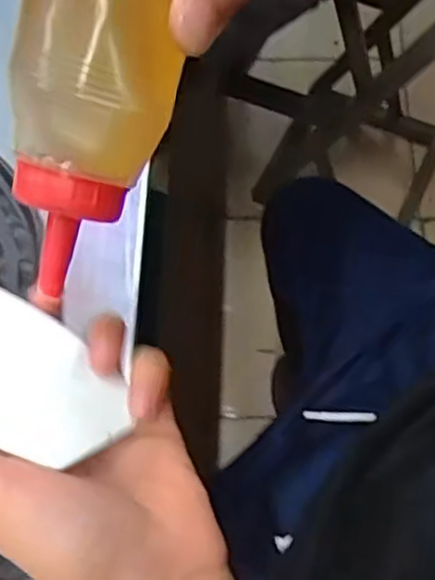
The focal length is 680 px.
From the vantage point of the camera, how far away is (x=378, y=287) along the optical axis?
1.792 ft

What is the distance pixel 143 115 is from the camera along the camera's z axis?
21.1 cm

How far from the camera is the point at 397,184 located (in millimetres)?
1404

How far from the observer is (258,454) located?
51.8cm

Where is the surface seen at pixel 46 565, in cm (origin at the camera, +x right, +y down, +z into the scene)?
(-5.4, 8.7, 21.2)

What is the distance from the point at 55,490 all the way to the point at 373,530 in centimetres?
18.5

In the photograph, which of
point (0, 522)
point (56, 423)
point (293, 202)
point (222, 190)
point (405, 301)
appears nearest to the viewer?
point (0, 522)

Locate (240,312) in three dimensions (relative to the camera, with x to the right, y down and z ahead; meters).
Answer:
(0.044, 0.046, 1.350)

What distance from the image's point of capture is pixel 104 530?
0.22 meters

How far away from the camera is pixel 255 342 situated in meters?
1.26

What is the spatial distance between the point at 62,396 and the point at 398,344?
0.29 metres

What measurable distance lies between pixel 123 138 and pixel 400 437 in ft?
0.84

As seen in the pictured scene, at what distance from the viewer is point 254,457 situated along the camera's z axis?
521mm

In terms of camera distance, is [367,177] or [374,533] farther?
[367,177]

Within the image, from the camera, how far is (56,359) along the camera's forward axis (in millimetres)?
273

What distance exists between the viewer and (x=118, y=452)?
0.26m

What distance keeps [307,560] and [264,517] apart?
74mm

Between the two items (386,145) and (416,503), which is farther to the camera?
(386,145)

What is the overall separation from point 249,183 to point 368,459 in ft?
3.07

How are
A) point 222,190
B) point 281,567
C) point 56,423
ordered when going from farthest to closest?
point 222,190, point 281,567, point 56,423

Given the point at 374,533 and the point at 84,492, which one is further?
the point at 374,533

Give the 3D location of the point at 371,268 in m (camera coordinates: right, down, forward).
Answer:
(0.129, -0.018, 0.576)

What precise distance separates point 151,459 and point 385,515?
0.14m
